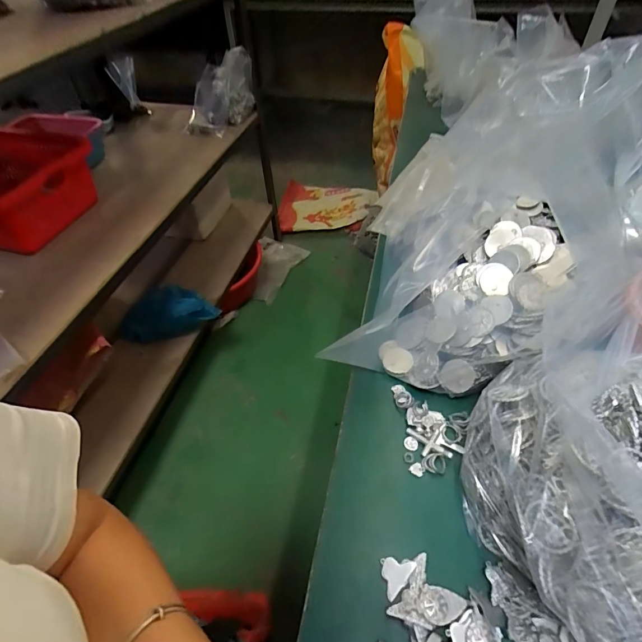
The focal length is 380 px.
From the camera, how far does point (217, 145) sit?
1.049 meters

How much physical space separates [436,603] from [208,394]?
1.022 metres

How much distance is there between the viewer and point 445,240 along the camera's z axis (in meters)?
0.498

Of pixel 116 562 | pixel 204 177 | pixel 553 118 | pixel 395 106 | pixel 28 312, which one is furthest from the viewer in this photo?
pixel 395 106

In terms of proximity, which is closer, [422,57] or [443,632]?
[443,632]

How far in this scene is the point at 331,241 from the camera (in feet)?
5.552

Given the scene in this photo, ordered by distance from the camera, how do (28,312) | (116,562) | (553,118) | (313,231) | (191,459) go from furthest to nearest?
(313,231), (191,459), (28,312), (553,118), (116,562)

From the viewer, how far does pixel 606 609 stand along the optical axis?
0.799 feet

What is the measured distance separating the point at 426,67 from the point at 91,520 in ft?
3.799

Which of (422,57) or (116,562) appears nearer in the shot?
(116,562)

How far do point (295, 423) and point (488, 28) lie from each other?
114.5 cm

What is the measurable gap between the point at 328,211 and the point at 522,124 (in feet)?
4.136

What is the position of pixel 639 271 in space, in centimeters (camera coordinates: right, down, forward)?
(38.2, -5.9, 45.8)

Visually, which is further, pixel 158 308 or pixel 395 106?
pixel 395 106

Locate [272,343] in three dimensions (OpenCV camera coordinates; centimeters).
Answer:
(-17.3, 8.1, 136.3)

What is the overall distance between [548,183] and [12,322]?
2.937 feet

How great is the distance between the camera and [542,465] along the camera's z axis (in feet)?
0.959

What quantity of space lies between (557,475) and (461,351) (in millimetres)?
173

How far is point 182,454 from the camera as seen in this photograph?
109.6 cm

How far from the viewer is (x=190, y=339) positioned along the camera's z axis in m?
1.130

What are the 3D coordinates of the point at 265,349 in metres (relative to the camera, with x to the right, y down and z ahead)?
(-0.197, 0.100, 1.351)

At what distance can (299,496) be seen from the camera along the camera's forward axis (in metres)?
1.052

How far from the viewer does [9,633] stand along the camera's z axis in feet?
0.549
